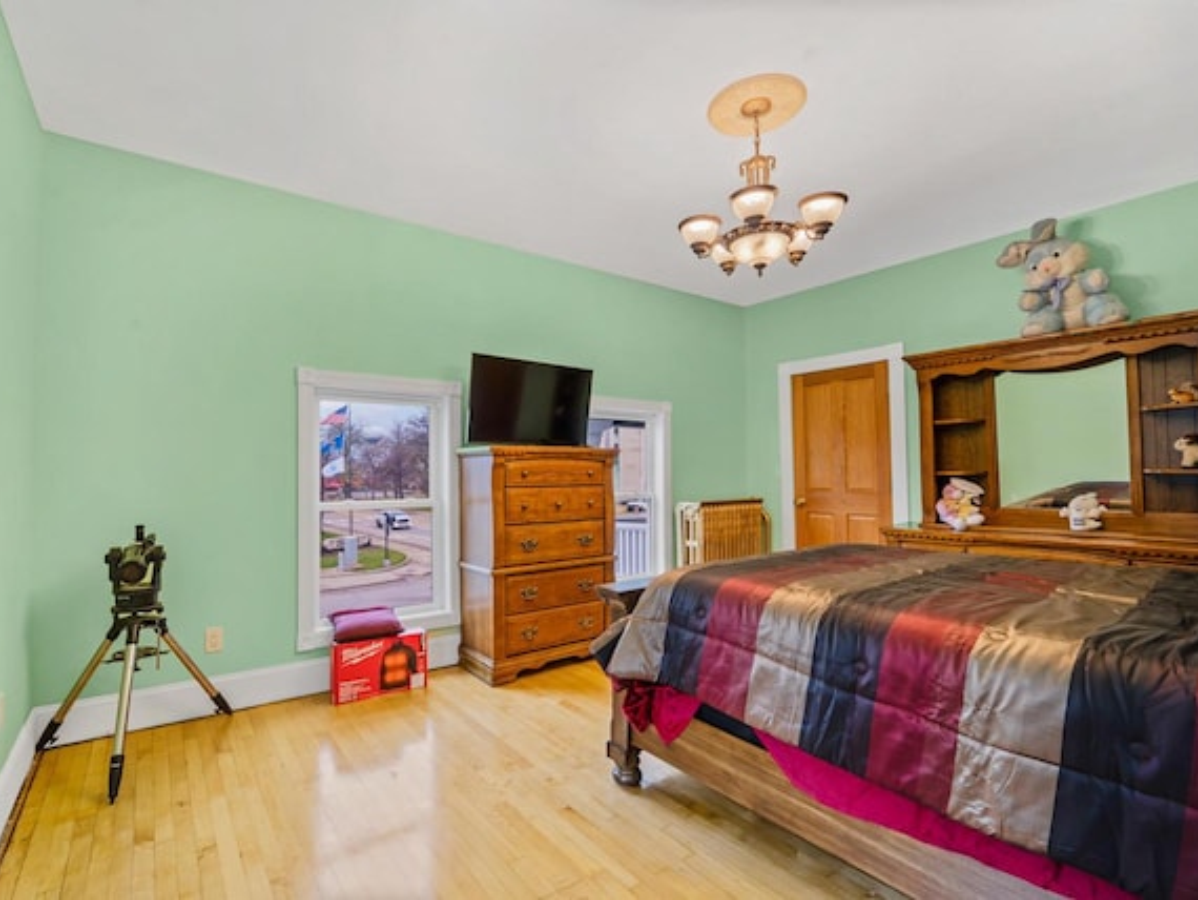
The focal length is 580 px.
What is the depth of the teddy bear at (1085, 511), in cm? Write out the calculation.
Endpoints: (1059, 511), (1105, 511)
Actual size ≈ 27.0 cm
Size in the image = 1105 - 1059 = 46 px
Distance = focal length · actual size / size in the image = 580 · 27.0 / 46 = 340.4 cm
